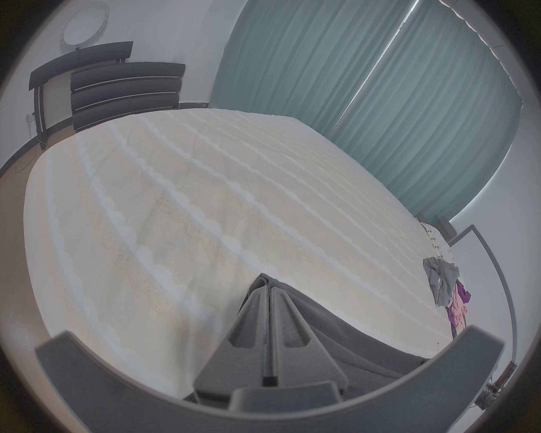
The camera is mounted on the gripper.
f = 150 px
What is the distance between the camera and the spot at pixel column 210, row 186? [cm] Roughly is fine. Answer: 21
Which object lies further away from the lens, the spot at pixel column 350, row 173 or the spot at pixel column 180, row 152? Answer: spot at pixel column 350, row 173
For the spot at pixel column 375, row 229 and the spot at pixel column 186, row 312, whose distance to the camera is larger? Answer: spot at pixel column 375, row 229
Judge whether the spot at pixel column 343, row 141 lies more than 300 centimeters away from the camera. True or false? Answer: false
Could you tell me how far apart the spot at pixel column 186, row 312 and the spot at pixel column 210, row 186 really are? [cm] Roughly is fine. Answer: 17
